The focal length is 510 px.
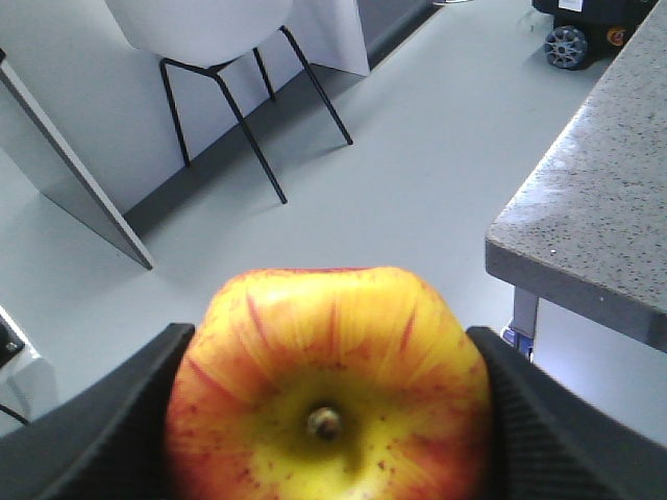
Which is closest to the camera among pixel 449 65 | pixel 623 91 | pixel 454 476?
pixel 454 476

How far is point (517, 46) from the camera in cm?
209.7

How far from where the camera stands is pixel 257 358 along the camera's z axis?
0.096 metres

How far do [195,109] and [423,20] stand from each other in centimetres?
115.5

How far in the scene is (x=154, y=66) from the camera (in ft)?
5.748

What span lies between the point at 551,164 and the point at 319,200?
1.350 meters

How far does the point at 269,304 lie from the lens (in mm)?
101

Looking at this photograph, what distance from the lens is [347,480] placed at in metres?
0.096

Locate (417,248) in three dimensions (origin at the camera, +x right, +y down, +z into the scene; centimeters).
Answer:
(24.8, 4.7, 151.1)

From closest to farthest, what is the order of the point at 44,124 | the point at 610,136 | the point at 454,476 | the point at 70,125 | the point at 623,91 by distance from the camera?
the point at 454,476 < the point at 610,136 < the point at 623,91 < the point at 44,124 < the point at 70,125

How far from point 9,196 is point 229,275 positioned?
3.916ft

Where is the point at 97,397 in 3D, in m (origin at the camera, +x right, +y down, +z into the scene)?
(-0.039, 0.027, 0.086)

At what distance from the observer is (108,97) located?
167.8 cm

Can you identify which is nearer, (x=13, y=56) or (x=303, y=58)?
(x=13, y=56)

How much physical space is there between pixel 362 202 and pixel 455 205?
30.2 cm

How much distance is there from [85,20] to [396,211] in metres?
1.081

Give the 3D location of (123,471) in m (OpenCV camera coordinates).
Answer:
(-0.031, 0.036, 0.077)

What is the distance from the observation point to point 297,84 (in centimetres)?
226.9

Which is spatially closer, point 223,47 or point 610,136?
point 610,136

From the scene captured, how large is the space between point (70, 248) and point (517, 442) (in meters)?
2.011

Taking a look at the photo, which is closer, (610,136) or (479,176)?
(610,136)

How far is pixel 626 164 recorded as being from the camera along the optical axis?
15.63 inches

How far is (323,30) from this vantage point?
2177 millimetres
